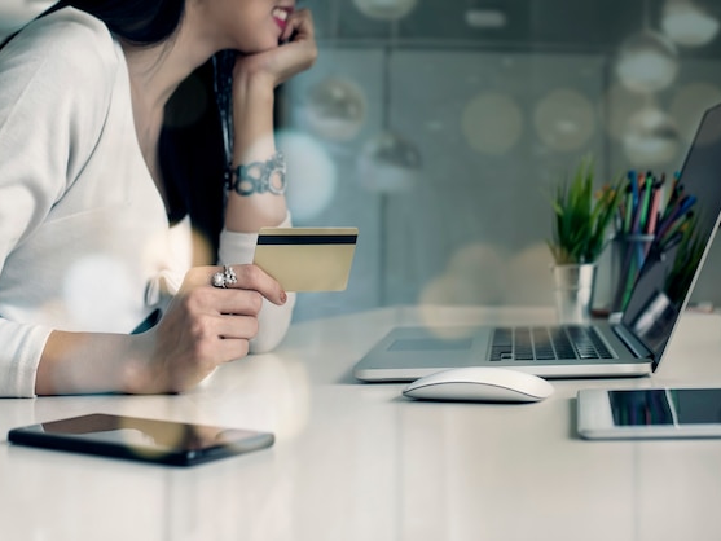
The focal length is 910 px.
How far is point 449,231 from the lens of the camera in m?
3.85

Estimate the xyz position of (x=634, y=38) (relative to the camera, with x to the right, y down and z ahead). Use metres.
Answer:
(1.16, -0.98, 3.84)

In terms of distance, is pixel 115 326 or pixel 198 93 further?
pixel 198 93

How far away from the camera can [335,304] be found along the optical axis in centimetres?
405

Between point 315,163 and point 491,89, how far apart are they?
829 mm

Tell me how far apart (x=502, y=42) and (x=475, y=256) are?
91 cm

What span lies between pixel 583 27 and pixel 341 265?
10.7ft

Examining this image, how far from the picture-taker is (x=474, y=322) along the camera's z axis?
181 cm

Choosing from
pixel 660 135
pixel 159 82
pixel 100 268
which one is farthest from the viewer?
pixel 660 135

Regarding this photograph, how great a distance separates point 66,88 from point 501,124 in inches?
115

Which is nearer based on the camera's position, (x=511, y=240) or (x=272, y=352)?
(x=272, y=352)

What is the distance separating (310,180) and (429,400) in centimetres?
323

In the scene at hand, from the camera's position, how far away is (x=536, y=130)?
12.5ft

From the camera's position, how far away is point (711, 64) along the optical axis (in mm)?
3762

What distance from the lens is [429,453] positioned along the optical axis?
0.64m

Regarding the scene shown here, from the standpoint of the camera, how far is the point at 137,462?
61 cm

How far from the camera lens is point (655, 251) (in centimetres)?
141

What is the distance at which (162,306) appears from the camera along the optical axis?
1.37 meters

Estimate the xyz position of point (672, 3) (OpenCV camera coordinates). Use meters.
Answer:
(1.33, -1.14, 3.86)

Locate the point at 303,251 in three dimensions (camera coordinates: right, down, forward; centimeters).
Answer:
(-6, -2, 89)

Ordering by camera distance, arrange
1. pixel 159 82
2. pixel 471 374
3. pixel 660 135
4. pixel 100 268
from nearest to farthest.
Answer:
1. pixel 471 374
2. pixel 100 268
3. pixel 159 82
4. pixel 660 135

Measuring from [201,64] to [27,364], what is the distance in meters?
0.79

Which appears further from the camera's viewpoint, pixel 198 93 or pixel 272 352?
pixel 198 93
